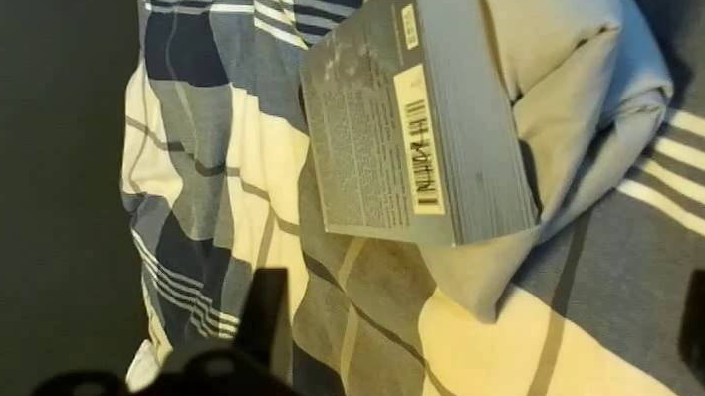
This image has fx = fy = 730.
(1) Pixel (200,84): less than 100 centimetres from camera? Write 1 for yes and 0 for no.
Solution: 1
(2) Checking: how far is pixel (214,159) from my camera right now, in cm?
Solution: 64.7 centimetres or so.
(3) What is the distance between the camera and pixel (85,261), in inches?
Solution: Somewhere near 81.1 inches.
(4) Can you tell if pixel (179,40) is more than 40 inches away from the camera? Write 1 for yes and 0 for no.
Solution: 0
